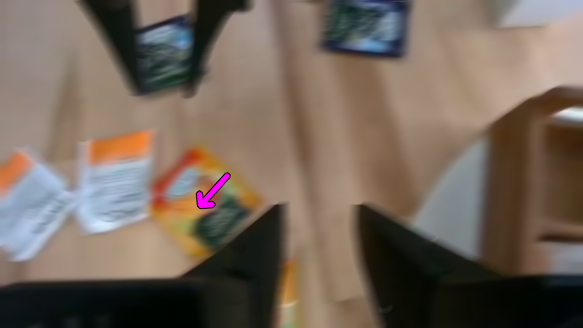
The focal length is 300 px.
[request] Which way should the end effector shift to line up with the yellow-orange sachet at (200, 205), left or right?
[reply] left
